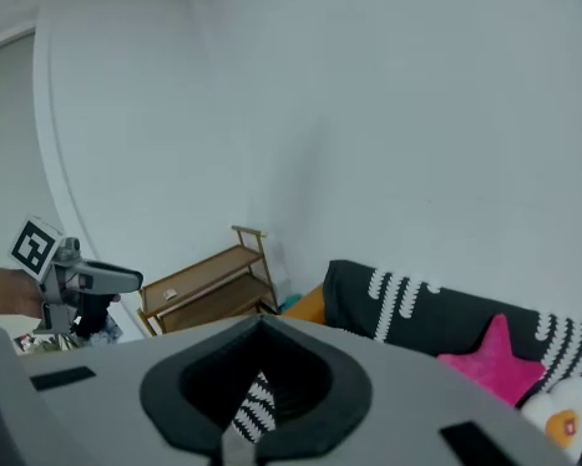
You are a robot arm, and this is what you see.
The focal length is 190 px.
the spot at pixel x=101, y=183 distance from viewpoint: 683 mm
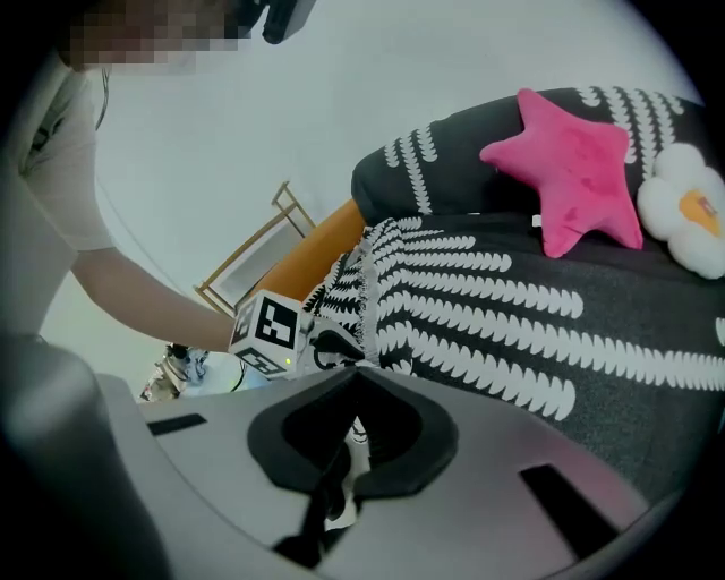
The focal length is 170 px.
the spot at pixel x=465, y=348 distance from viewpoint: 216 mm
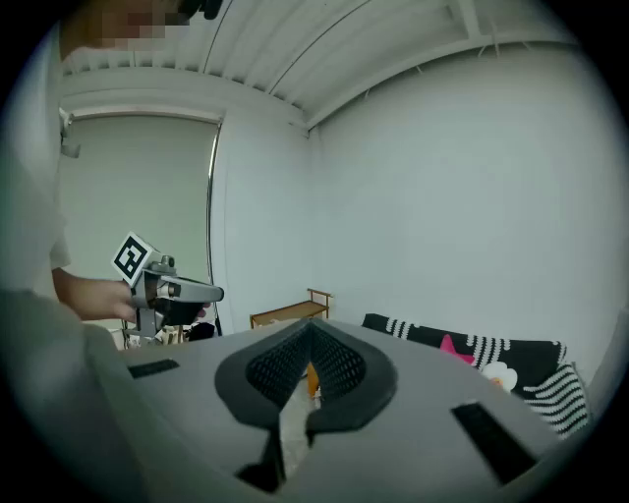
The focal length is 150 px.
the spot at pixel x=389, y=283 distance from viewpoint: 1085 mm
